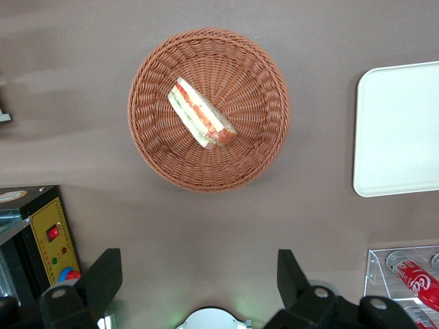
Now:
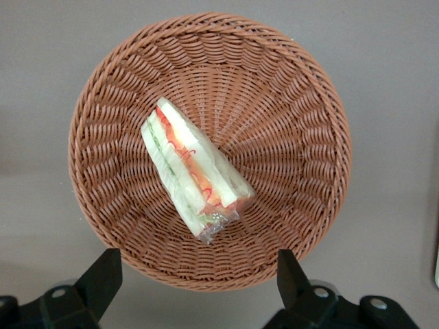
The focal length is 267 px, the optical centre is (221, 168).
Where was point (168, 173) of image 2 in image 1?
[187, 118]
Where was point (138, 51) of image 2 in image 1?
[166, 51]
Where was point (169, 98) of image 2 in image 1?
[183, 77]
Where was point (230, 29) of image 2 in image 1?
[217, 37]
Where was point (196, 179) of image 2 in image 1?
[202, 119]
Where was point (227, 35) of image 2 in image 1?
[215, 40]
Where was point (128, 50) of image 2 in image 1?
[161, 51]
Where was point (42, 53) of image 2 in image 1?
[104, 52]
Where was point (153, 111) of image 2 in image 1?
[175, 85]
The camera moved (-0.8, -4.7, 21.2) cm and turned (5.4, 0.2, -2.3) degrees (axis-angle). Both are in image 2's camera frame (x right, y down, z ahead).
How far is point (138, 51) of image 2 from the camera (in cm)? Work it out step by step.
Same point in image 1: (166, 51)
Lens distortion: small
With the camera's turn undone = (166, 51) rotated by (-5.4, -0.2, 2.3) degrees = (171, 78)
Disparity in x = 171 - 138 = 33 px
Pixels from centre = 171 - 221 = -50 px
Depth = (focal length × move right - pixels from centre × move ahead) / disparity = (267 × (-0.8) - (-50) × 21.2) / 33 = (-213.6 - (-1060)) / 33 = 846.4 / 33 = 25.6 cm
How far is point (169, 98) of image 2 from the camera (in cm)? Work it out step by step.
Same point in image 1: (183, 77)
Lens distortion: small
With the camera's turn undone = (183, 77) rotated by (-5.4, -0.2, 2.3) degrees = (186, 103)
Disparity in x = 186 - 169 = 17 px
Pixels from centre = 186 - 221 = -35 px
Depth = (focal length × move right - pixels from centre × move ahead) / disparity = (267 × (-0.8) - (-35) × 21.2) / 17 = (-213.6 - (-742)) / 17 = 528.4 / 17 = 31.1 cm
